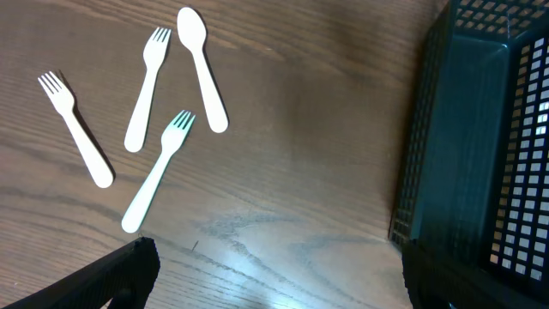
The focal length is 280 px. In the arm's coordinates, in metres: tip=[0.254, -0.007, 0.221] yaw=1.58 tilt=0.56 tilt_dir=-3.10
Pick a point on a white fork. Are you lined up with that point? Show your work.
White fork: pixel (176, 131)
Where the gripper would land: (279, 205)
Error right in the image: about -0.123 m
Error up in the image: about 0.085 m
Image right, in the arm's axes = (cos(yaw), sin(yaw)) = (cos(1.58), sin(1.58)) = (-0.009, 1.000)
Image up, in the arm's axes = (-sin(yaw), cos(yaw)) = (-1.000, -0.009)
Move = error right * image right + error up * image up = -0.123 * (-0.009, 1.000) + 0.085 * (-1.000, -0.009) = (-0.084, -0.124) m
Goal = tip + move = (0.254, -0.007) + (-0.084, -0.124) = (0.170, -0.131) m
Length of the move = sqrt((-0.084)^2 + (-0.124)^2) = 0.150 m
Lined up (within 0.02 m)? 0.150 >= 0.02, so no
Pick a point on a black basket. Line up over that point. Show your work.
Black basket: pixel (472, 207)
Where the gripper would land: (279, 205)
Error right in the image: about 0.219 m
Error up in the image: about -0.001 m
Image right, in the arm's axes = (cos(yaw), sin(yaw)) = (cos(1.58), sin(1.58)) = (-0.009, 1.000)
Image up, in the arm's axes = (-sin(yaw), cos(yaw)) = (-1.000, -0.009)
Move = error right * image right + error up * image up = 0.219 * (-0.009, 1.000) + (-0.001) * (-1.000, -0.009) = (-0.001, 0.219) m
Goal = tip + move = (0.254, -0.007) + (-0.001, 0.219) = (0.253, 0.212) m
Length of the move = sqrt((-0.001)^2 + 0.219^2) = 0.219 m
Lined up to begin with (within 0.02 m)? 0.219 >= 0.02, so no
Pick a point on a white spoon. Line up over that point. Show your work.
White spoon: pixel (191, 28)
Where the gripper would land: (279, 205)
Error right in the image: about -0.110 m
Error up in the image: about 0.215 m
Image right, in the arm's axes = (cos(yaw), sin(yaw)) = (cos(1.58), sin(1.58)) = (-0.009, 1.000)
Image up, in the arm's axes = (-sin(yaw), cos(yaw)) = (-1.000, -0.009)
Move = error right * image right + error up * image up = -0.110 * (-0.009, 1.000) + 0.215 * (-1.000, -0.009) = (-0.214, -0.112) m
Goal = tip + move = (0.254, -0.007) + (-0.214, -0.112) = (0.040, -0.119) m
Length of the move = sqrt((-0.214)^2 + (-0.112)^2) = 0.242 m
Lined up to begin with (within 0.02 m)? 0.242 >= 0.02, so no
